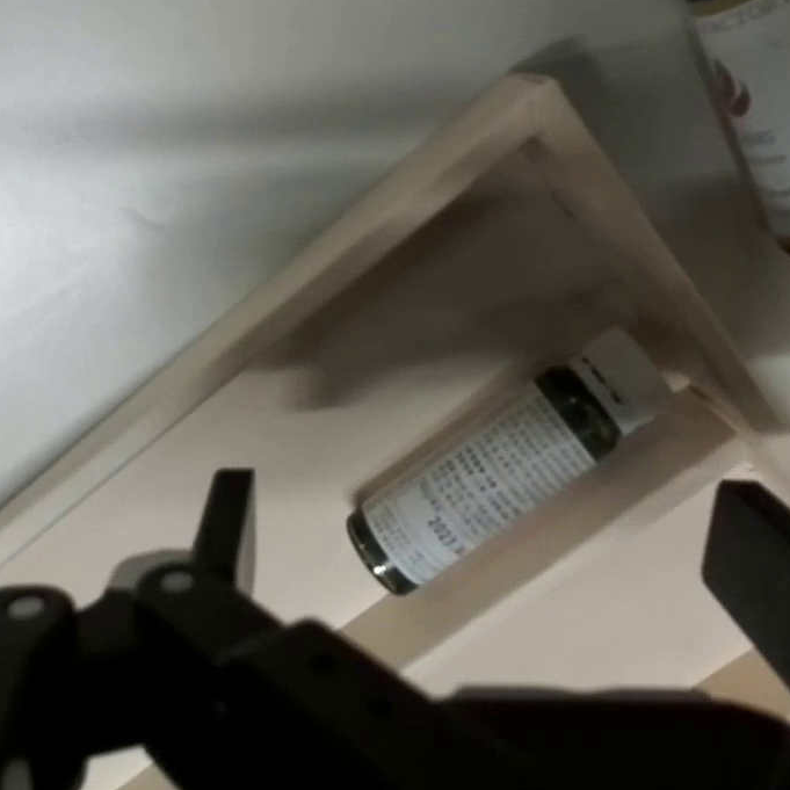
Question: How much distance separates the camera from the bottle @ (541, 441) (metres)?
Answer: 0.189m.

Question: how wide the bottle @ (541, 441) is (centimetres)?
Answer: 2.3cm.

